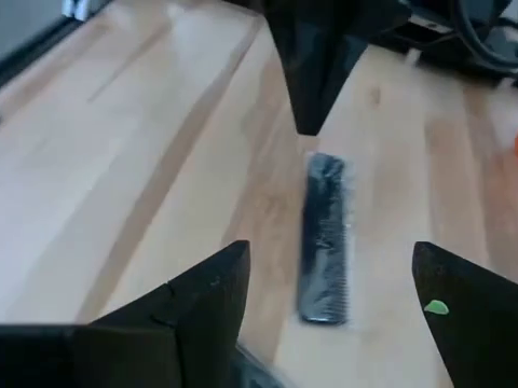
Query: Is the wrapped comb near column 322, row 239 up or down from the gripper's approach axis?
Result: down
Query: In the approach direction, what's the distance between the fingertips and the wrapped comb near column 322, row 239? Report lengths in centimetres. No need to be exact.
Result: 11cm
